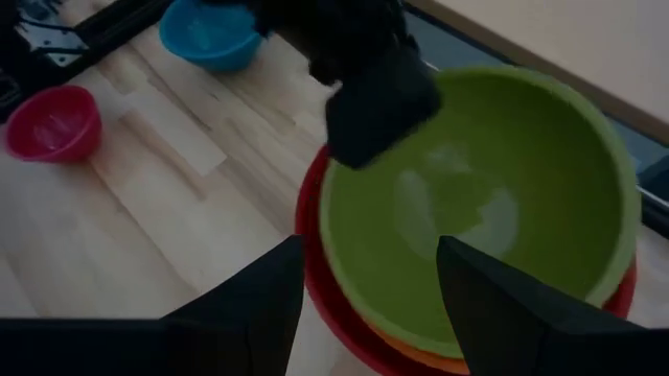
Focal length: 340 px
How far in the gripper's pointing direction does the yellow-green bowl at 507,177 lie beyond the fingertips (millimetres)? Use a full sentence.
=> Ignoring sideways offset, the yellow-green bowl at 507,177 is ahead of the fingertips along the gripper's pointing direction by 194 millimetres.
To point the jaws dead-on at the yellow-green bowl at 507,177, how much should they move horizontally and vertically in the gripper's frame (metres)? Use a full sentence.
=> The in-plane displacement from the gripper axis to the yellow-green bowl at 507,177 amounts to 0.142 metres to the right and 0.041 metres down.
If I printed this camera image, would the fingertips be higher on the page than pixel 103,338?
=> Yes.
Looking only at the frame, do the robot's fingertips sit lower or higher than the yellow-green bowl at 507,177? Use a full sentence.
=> The robot's fingertips are lower in the frame.
